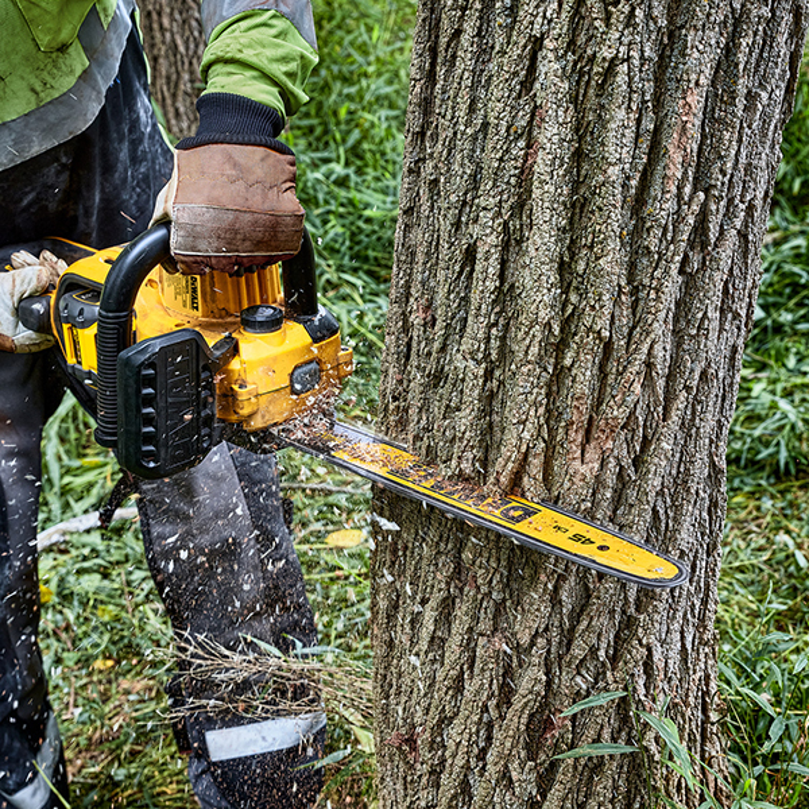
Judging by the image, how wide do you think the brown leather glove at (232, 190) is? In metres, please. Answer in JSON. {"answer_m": 0.131}
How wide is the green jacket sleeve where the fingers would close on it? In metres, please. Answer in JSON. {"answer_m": 0.112}
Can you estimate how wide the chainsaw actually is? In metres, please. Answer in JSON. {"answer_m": 0.270}
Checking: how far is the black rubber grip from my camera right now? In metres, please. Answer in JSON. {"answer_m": 1.149}
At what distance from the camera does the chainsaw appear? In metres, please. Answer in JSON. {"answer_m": 1.176}
